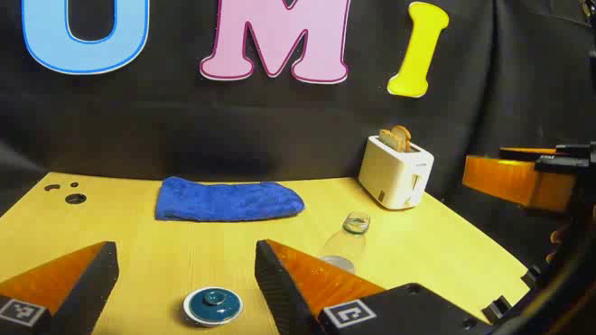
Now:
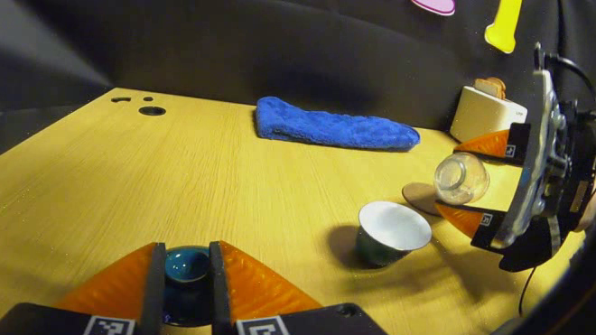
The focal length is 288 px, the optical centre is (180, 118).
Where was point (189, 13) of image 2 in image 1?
[91, 115]
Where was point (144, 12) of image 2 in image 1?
[55, 116]
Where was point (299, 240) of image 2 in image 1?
[159, 311]
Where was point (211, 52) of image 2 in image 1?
[116, 145]
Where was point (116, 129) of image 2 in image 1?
[45, 222]
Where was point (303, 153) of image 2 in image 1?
[189, 233]
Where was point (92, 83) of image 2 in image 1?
[29, 170]
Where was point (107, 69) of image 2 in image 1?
[38, 159]
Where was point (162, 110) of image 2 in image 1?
[84, 197]
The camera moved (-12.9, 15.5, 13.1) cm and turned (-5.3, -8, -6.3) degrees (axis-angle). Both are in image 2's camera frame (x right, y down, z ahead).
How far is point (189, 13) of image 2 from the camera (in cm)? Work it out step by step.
In image 1: (91, 115)
Lens distortion: too large to triangulate
Depth ≈ 55.2 cm
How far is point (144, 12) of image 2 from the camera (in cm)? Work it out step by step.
In image 1: (55, 116)
Lens distortion: too large to triangulate
Depth ≈ 56.7 cm
